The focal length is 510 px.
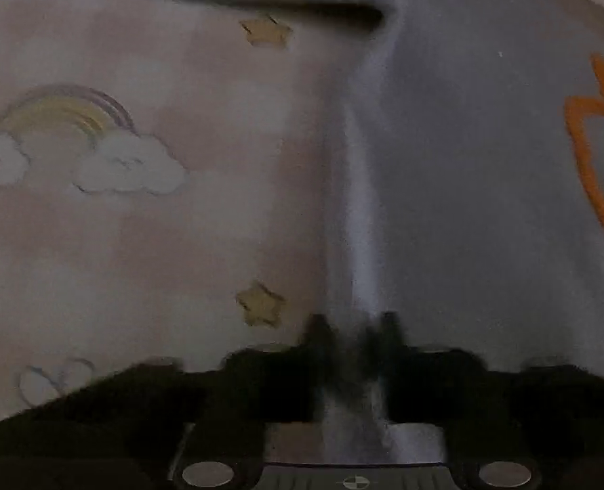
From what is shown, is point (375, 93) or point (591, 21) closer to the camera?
point (375, 93)

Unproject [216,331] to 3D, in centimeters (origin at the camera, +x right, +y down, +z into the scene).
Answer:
(-2.9, 2.9, 16.6)

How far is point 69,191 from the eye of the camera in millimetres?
174

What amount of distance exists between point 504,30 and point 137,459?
304 millimetres

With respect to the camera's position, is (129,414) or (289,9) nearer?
(129,414)

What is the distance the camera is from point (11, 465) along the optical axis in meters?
0.061

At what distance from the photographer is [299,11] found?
251 millimetres

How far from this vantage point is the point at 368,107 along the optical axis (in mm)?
213

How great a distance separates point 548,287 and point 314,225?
3.82 inches

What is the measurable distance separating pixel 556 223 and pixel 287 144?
12.4cm

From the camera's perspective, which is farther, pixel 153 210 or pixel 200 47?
pixel 200 47

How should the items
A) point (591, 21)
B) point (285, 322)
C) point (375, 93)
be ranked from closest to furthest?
point (285, 322), point (375, 93), point (591, 21)

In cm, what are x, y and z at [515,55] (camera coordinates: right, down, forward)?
(12.4, -11.1, 26.4)

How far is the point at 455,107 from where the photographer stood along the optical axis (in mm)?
226

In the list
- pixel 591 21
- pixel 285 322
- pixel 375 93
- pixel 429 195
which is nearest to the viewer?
pixel 285 322

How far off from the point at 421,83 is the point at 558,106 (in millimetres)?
90

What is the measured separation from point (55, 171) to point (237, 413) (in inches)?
5.54

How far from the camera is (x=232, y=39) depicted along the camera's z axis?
23.0cm

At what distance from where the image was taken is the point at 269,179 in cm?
19.8

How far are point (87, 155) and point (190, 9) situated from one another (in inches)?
3.98

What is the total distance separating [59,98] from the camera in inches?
7.52

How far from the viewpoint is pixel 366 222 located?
7.21 inches

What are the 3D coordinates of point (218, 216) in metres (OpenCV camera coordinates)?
(-0.031, -0.010, 0.186)
